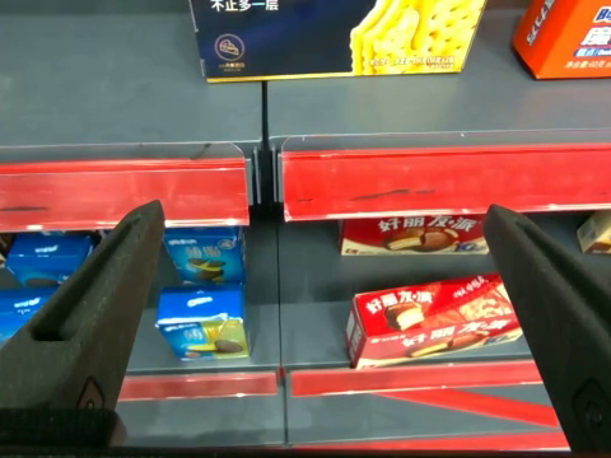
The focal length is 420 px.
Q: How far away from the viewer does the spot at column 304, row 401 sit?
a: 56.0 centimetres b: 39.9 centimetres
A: a
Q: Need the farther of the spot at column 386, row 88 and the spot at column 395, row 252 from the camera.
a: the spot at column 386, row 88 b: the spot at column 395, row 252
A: b
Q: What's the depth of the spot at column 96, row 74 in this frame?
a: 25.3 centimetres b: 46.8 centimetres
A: a
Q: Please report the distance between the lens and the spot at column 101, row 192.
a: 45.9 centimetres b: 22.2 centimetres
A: b
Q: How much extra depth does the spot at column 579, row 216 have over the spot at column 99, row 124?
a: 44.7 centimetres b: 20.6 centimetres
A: a
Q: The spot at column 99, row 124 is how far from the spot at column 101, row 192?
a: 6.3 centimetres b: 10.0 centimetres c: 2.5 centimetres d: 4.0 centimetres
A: d
